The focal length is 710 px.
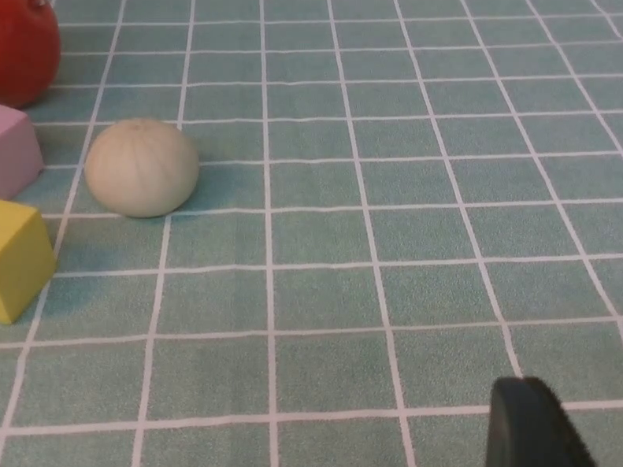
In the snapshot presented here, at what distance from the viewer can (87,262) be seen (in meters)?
0.32

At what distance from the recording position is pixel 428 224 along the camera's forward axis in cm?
34.7

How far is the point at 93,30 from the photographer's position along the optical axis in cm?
49.8

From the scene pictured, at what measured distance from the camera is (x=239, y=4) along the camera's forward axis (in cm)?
53.5

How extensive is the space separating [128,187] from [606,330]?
21.6 centimetres

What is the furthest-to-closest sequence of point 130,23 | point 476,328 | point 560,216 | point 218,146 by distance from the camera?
point 130,23
point 218,146
point 560,216
point 476,328

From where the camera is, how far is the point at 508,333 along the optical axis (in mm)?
294

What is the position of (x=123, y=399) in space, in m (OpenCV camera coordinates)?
(-0.071, 0.062, 0.267)

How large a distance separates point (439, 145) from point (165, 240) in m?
0.16

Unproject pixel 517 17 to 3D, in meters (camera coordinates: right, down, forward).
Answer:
(0.149, -0.157, 0.526)

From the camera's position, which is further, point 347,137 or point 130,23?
point 130,23

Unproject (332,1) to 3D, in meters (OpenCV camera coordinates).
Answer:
(0.016, -0.174, 0.543)

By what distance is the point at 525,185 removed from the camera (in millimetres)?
372

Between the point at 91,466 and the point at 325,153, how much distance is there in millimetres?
209

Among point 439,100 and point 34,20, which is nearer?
point 34,20

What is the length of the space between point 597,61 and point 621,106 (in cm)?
5.9

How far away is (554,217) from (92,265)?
22.1cm

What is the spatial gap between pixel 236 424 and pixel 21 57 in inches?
9.39

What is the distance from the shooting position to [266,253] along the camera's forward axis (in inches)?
12.96

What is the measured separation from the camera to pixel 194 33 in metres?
0.50

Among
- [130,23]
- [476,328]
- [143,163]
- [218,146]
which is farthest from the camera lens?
[130,23]

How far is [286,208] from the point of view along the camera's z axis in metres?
0.35
